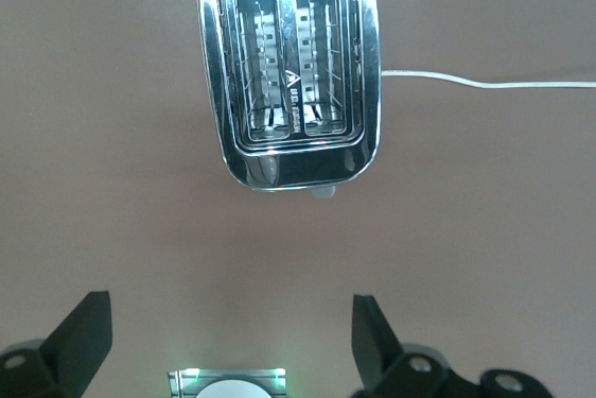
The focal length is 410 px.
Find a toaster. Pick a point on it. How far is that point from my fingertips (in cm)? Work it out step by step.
Where the fingertips would meet: pixel (235, 304), depth ~ 16.4 cm
Toaster: pixel (290, 47), depth ~ 37.4 cm
Ahead = object depth - fingertip depth = 37.4 - 16.4 = 21.0 cm
Right of the fingertips ~ 3.6 cm
Down from the fingertips ~ -15.7 cm
Total distance = sqrt(ahead**2 + right**2 + down**2) = sqrt(21.0**2 + 3.6**2 + (-15.7)**2) = 26.5 cm
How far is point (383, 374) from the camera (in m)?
0.11
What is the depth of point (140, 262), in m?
0.63
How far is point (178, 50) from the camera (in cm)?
53.7
